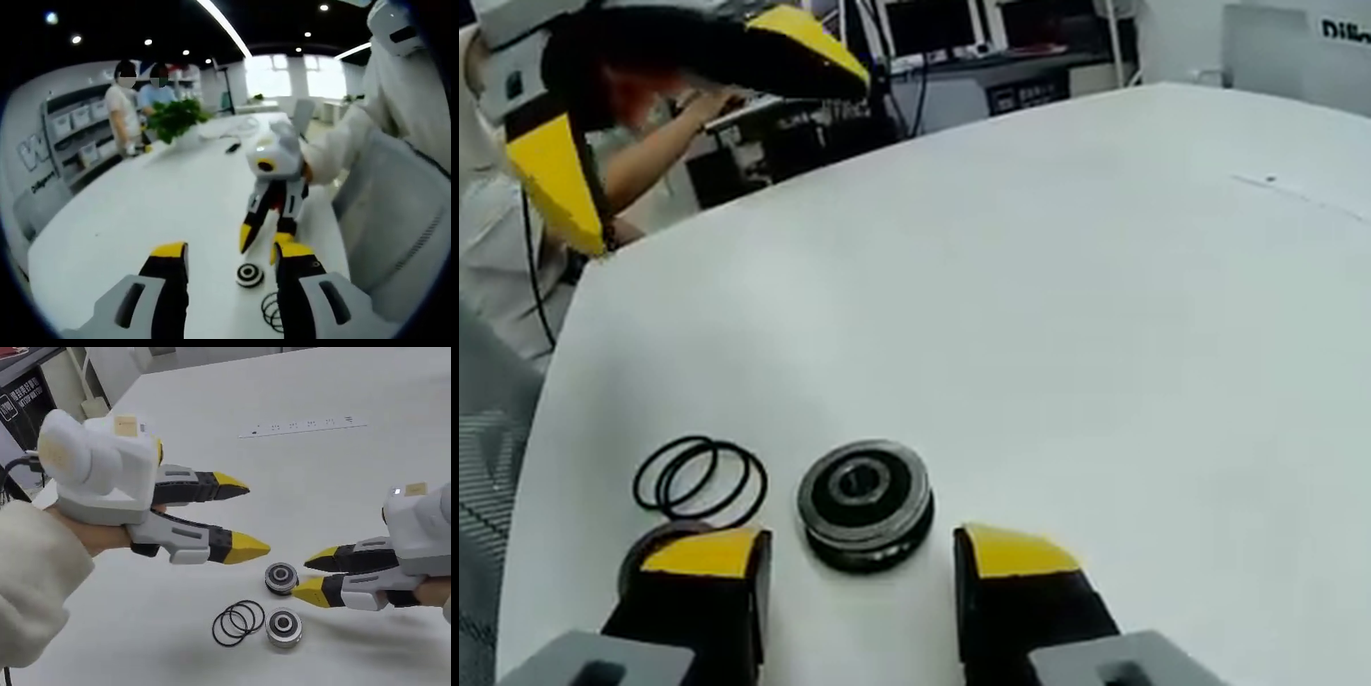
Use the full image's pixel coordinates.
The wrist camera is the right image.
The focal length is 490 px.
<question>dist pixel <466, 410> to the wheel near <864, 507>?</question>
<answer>Roughly 26.8 cm.</answer>
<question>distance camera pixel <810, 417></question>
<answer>Roughly 20.4 cm.</answer>
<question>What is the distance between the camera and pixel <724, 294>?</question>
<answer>Roughly 33.1 cm.</answer>
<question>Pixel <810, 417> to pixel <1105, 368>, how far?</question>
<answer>Roughly 12.8 cm.</answer>
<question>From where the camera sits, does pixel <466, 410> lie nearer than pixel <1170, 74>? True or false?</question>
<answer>True.</answer>
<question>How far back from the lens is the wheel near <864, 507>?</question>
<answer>Roughly 13.6 cm.</answer>
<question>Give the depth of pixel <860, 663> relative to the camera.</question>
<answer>Roughly 11.2 cm.</answer>
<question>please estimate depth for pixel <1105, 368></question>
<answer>Roughly 19.5 cm.</answer>
